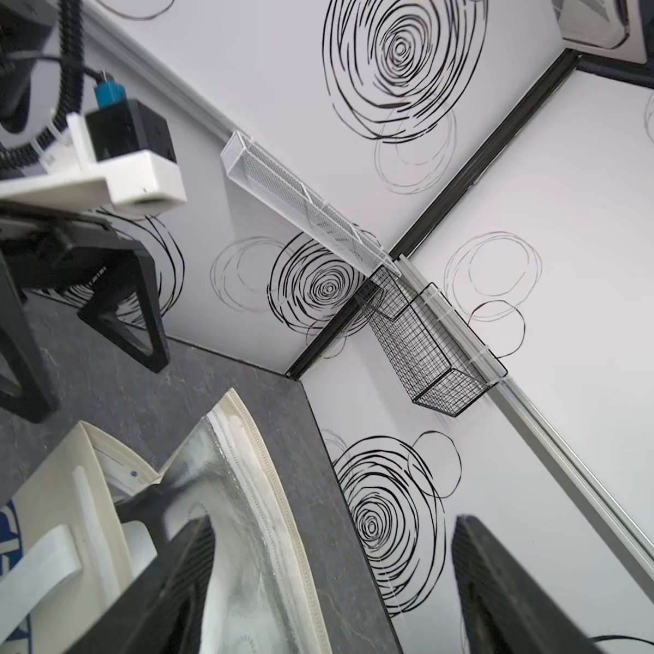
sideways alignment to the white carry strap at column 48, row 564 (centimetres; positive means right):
-16.0
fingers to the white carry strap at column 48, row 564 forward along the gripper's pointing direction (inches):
2.5
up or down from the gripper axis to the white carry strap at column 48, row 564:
down
